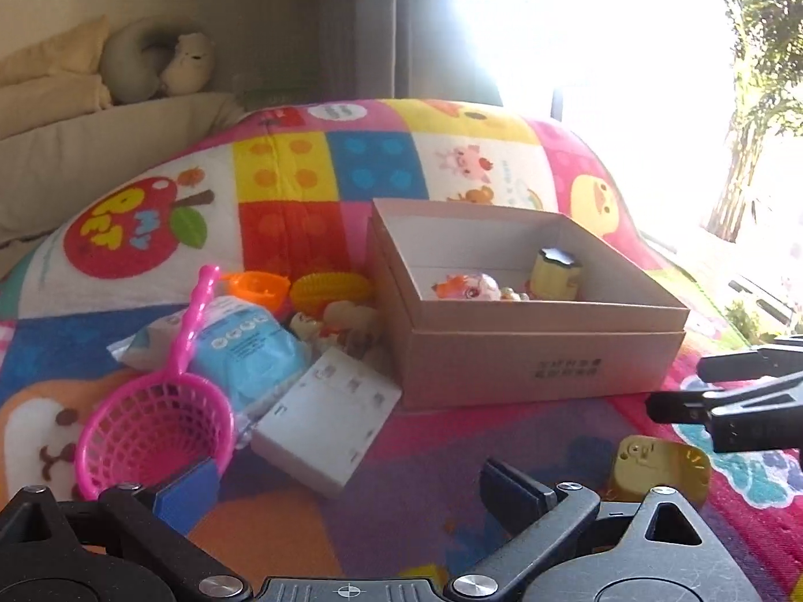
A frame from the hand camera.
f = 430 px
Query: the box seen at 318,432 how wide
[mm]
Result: 46
